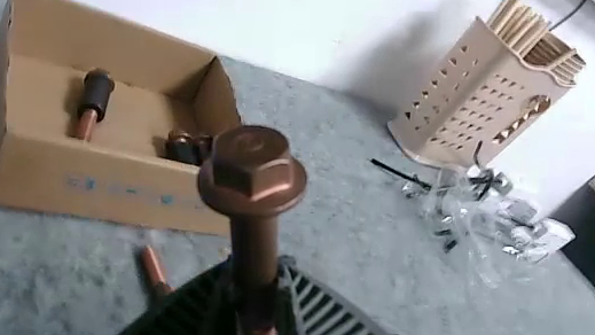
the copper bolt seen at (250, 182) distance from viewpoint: 9.3 centimetres
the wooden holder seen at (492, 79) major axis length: 20.7 centimetres
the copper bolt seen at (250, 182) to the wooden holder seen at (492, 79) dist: 52.0 centimetres
